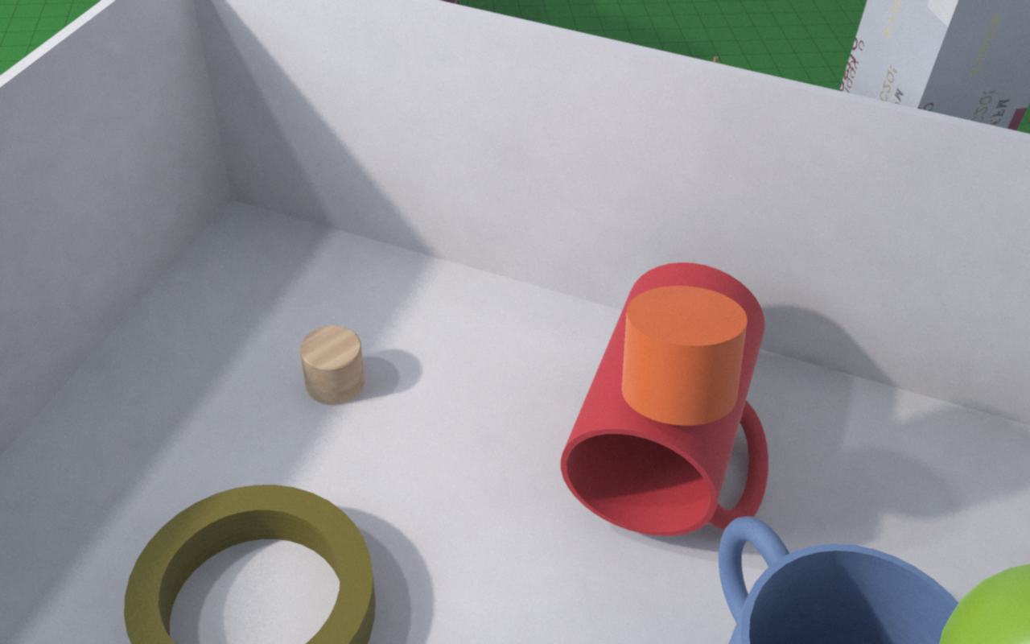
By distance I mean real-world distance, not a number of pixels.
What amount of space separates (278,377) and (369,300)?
0.075 metres

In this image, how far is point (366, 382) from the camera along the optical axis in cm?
55.9

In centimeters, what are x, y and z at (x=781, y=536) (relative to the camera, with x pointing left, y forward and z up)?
(-12.9, 50.2, -10.4)

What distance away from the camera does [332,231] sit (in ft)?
2.114

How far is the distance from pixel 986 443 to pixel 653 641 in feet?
0.725

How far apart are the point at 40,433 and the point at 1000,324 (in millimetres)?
487

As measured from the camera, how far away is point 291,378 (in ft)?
1.834

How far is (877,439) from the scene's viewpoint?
547 mm

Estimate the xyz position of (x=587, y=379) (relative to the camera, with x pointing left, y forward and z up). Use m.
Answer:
(-0.040, 0.568, -0.031)

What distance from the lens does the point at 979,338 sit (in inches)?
20.96

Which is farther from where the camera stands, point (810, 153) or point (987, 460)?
point (987, 460)

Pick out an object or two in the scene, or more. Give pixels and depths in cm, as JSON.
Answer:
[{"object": "mug", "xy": [828, 593], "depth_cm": 41.6}]

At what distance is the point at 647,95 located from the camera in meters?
0.505

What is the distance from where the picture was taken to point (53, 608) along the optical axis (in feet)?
1.507

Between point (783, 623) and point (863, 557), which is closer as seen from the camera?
point (863, 557)

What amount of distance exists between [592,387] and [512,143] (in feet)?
0.488

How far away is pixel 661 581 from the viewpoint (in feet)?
1.582

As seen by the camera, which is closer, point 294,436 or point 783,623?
point 783,623
